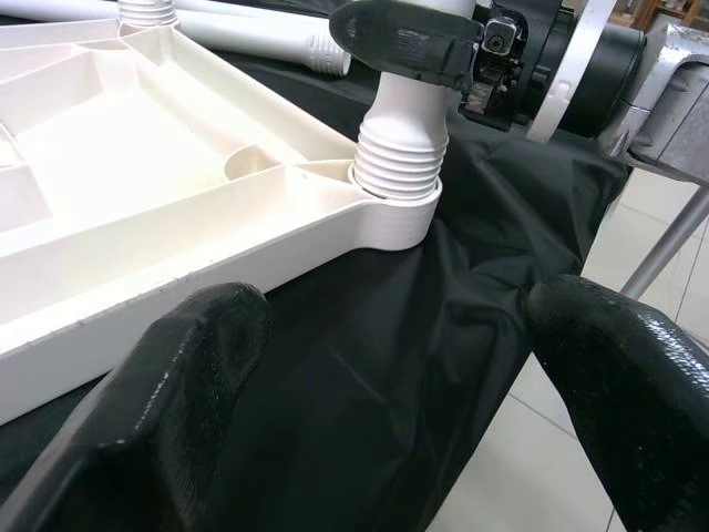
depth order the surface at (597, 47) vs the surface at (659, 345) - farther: the surface at (597, 47)
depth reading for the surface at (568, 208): 28 cm
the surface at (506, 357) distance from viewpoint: 19 cm
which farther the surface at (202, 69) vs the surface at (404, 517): the surface at (202, 69)
